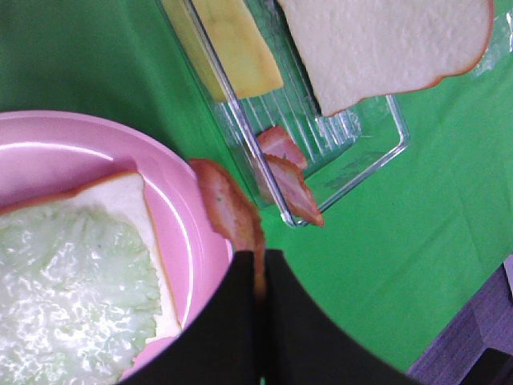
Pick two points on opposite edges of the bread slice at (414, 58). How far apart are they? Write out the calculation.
Physical span ≈ 12.2 cm
Opposite edges: (301, 58), (479, 58)
Span in pixels = 479 − 301 = 178 px
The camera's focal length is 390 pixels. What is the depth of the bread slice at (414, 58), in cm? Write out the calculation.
Distance = focal length × physical span ÷ span in pixels = 390 × 12.2 ÷ 178 = 26.7 cm
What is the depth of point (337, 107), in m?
0.318
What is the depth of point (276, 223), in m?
0.316
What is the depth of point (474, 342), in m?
1.927
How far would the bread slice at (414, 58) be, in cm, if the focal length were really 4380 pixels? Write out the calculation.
Distance = focal length × physical span ÷ span in pixels = 4380 × 12.2 ÷ 178 = 300.2 cm
